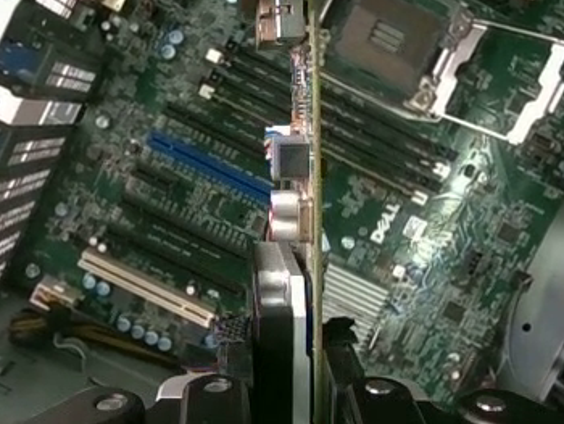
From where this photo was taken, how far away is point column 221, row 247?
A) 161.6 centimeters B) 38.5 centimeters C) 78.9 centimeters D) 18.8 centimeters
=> B
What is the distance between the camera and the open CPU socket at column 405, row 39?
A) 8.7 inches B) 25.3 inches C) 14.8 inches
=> C
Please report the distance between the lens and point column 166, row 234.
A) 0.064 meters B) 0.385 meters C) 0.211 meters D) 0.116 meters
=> B
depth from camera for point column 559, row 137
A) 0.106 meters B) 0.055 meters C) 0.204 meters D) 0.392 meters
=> D
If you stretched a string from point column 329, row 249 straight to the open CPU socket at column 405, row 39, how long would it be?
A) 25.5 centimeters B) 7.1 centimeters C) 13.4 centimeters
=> C
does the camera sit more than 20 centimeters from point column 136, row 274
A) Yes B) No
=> A
